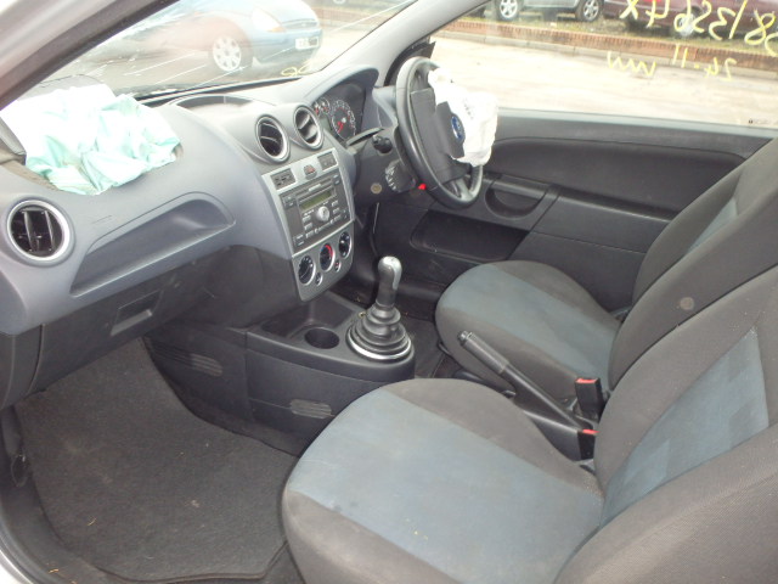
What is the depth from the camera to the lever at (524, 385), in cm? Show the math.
Opposite edges: (458, 334), (581, 429)
Real size across the view ≈ 30.3 cm
Size in pixels = √((581 − 458)² + (429 − 334)²) = 155 px
Focal length ≈ 630 px
Depth = focal length × real size ÷ size in pixels = 630 × 30.3 ÷ 155 = 123.2 cm
